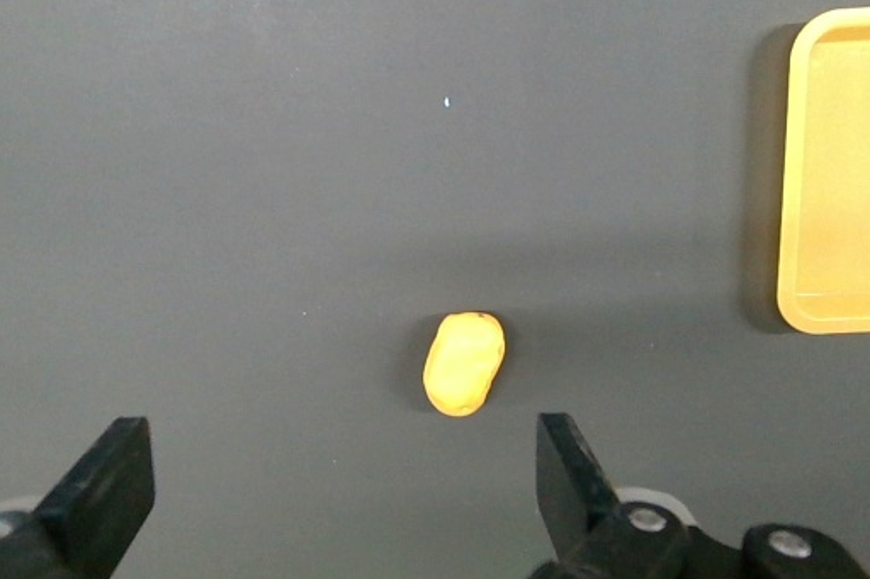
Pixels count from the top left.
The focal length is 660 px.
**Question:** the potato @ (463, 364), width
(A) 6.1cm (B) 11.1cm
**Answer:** (A)

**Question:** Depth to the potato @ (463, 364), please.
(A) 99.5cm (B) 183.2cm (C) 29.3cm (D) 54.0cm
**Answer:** (D)

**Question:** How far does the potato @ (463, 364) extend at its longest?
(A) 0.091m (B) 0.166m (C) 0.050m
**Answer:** (A)

